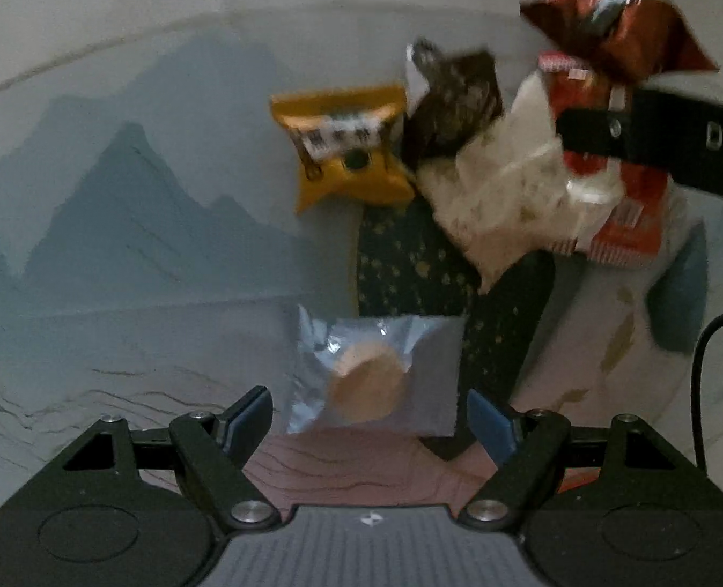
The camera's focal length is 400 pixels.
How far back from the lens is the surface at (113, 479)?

It's about 6.1 centimeters away.

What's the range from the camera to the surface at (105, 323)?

About 16.7 centimeters.

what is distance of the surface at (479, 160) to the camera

That's 14.4 centimeters.

